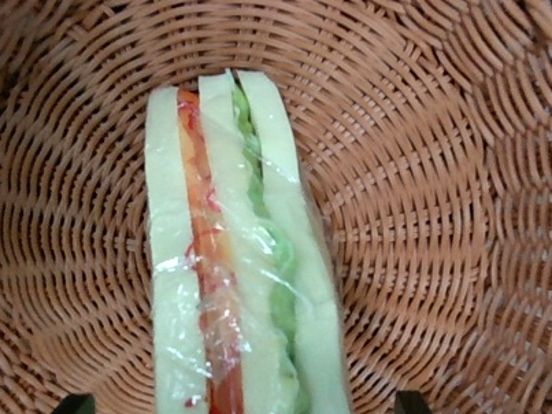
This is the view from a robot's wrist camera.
(1) the camera and pixel (x=86, y=77) more than 30 centimeters apart? (yes/no)
Solution: no
(2) Pixel (x=208, y=204) or pixel (x=214, y=358): which one is farther away from the camera?
Solution: pixel (x=208, y=204)
(3) Work out how far pixel (x=86, y=77) is from pixel (x=178, y=229).
Solution: 10.2 centimeters
